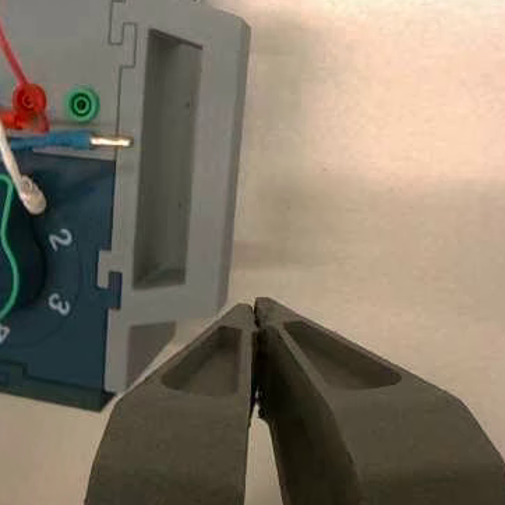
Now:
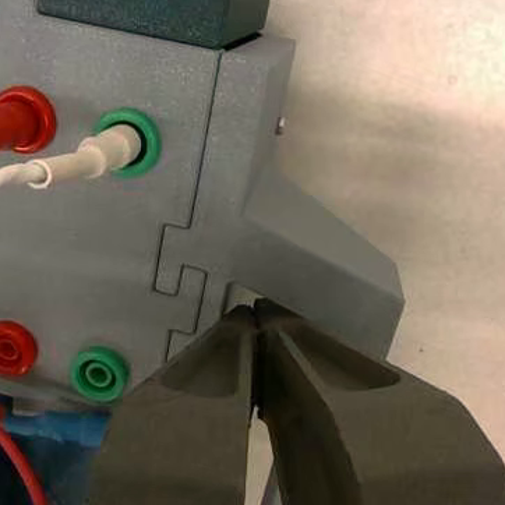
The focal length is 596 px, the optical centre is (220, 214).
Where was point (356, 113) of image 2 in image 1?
[251, 3]
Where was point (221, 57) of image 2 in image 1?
out of view
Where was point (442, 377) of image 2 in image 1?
[342, 184]
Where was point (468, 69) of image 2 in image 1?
out of view
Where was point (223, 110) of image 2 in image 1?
out of view
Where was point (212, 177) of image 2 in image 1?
out of view
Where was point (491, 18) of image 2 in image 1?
out of view
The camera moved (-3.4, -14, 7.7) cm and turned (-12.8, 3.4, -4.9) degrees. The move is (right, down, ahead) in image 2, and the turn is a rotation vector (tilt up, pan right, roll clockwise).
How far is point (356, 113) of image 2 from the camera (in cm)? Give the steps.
Same point in image 1: (251, 3)
Lens distortion: small
With the camera's turn undone = (251, 3) rotated by (12.8, -3.4, 4.9) degrees = (243, -159)
Parallax in y = -159 − 113 = -272 px
Pixels from centre = -159 − 214 = -373 px
Depth = (focal length × move down − pixels from centre × move ahead) ÷ parallax = (596 × (-14) − (-373) × 7.7) ÷ (-272) = (-8344 − (-2872.1)) ÷ (-272) = -5471.9 ÷ (-272) = 20.1 cm
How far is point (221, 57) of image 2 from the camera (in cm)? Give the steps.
Same point in image 1: out of view, so can't triangulate
Estimated depth ≈ 11.6 cm
